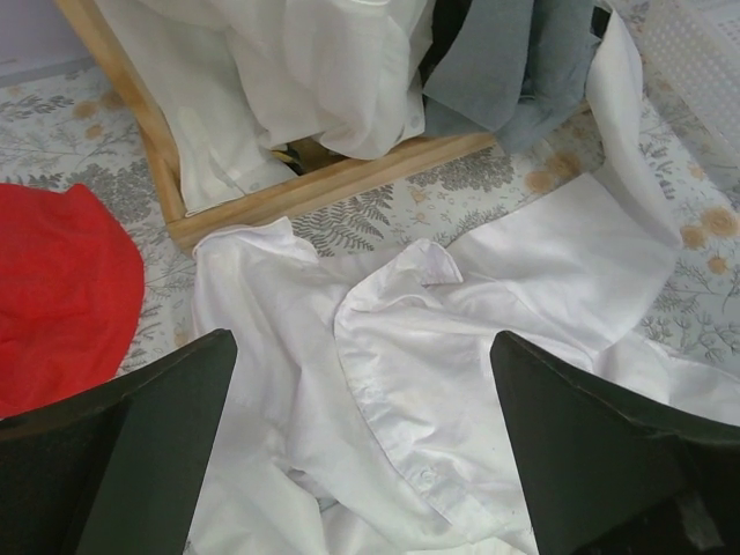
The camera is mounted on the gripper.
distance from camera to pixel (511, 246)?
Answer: Estimated at 48.3 centimetres.
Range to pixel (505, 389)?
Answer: It's roughly 13.6 centimetres from the lens.
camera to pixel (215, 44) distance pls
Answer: I'd estimate 46.8 centimetres.
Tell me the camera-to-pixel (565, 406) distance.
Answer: Estimated at 9.5 centimetres.
